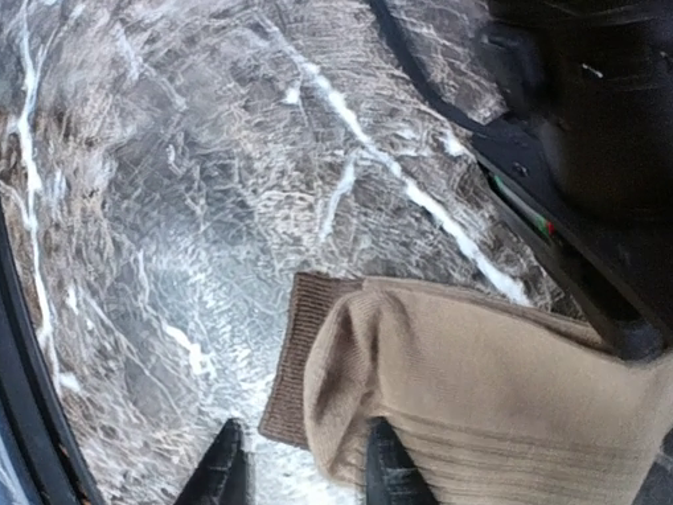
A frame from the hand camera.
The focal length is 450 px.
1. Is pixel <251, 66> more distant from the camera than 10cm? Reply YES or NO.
YES
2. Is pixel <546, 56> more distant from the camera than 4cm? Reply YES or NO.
YES
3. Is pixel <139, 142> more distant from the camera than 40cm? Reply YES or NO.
NO
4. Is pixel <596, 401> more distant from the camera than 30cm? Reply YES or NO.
NO
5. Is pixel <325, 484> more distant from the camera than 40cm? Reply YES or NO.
NO
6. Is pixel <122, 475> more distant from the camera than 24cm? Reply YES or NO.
NO
